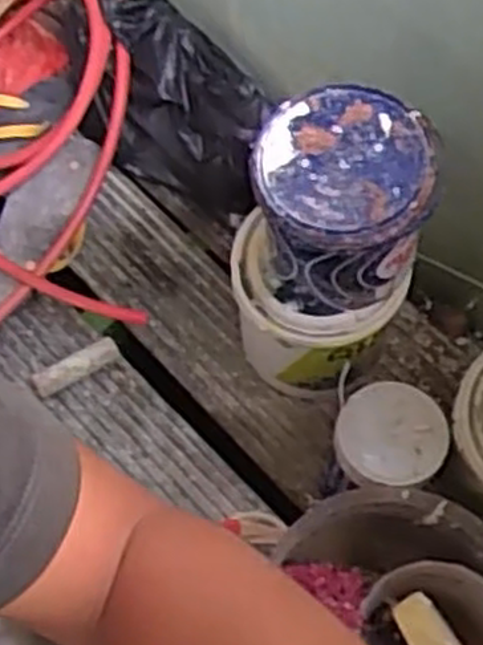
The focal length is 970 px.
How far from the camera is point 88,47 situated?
1149 millimetres

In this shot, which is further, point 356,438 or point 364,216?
point 356,438

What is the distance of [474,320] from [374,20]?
0.383m

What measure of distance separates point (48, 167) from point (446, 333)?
1.703ft

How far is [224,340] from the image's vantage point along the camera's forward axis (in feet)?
3.816

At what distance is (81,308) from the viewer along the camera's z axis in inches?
44.76

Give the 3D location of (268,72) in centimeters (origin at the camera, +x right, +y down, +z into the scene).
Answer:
(3.1, -28.6, 110.7)

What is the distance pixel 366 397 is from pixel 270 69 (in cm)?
39.7

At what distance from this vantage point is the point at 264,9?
3.481 ft

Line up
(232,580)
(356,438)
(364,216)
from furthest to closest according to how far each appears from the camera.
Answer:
(356,438)
(364,216)
(232,580)

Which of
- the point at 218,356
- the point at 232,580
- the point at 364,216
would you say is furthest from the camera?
the point at 218,356

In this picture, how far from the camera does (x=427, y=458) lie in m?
0.944

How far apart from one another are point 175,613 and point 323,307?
2.253ft

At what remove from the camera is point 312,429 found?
111.7 cm

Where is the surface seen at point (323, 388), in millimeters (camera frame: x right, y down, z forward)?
(93, 76, 1120)

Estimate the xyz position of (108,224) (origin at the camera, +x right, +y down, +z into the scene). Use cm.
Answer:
(-16.7, -12.2, 120.3)

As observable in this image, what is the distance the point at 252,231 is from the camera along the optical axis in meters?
0.975

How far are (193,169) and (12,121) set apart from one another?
9.62 inches

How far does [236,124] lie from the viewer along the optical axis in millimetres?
1108

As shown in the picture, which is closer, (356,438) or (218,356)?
(356,438)

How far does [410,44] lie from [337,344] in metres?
0.300

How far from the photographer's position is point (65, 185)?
1163 mm

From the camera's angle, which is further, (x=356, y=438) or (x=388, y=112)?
(x=356, y=438)
